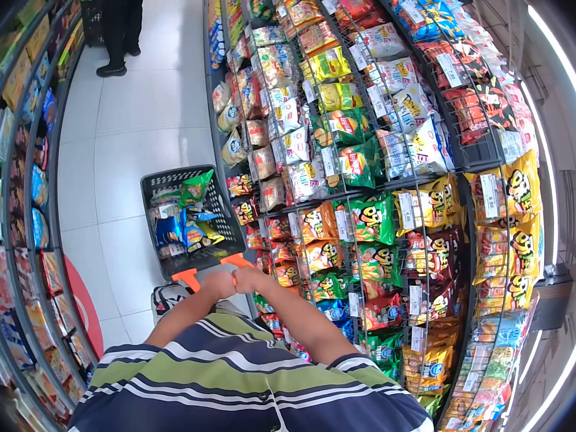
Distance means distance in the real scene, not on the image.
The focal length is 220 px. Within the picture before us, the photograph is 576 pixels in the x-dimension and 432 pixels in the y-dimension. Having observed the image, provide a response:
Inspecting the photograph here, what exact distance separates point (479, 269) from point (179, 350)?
2.256ft

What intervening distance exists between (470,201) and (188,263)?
106.0cm

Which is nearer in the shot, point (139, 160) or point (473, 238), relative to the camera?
point (473, 238)

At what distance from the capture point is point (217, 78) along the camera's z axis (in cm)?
149.4

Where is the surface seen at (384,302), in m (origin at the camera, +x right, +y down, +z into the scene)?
(0.405, 0.360, 0.816)

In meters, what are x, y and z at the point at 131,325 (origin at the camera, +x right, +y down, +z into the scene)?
(-1.005, 0.710, 1.032)

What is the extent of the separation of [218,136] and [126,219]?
33.65 inches

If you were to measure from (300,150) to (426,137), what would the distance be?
0.53 meters

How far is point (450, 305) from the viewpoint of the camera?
0.54m

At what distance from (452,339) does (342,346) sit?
625 mm

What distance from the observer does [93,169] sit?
1001 millimetres

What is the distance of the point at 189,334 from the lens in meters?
0.32

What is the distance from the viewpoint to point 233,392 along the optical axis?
0.19 metres

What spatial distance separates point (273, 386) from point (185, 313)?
9.53 inches

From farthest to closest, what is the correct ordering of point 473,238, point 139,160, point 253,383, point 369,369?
point 139,160 > point 473,238 > point 369,369 > point 253,383

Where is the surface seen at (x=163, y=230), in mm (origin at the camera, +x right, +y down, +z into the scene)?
(-568, 66, 902)

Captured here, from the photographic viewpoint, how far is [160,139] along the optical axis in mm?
1285

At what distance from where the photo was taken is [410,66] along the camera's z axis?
0.56 meters

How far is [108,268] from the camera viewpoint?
1023 mm

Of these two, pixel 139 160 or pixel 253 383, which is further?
pixel 139 160

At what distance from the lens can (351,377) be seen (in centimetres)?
25.3

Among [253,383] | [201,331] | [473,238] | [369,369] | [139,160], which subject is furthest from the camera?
[139,160]
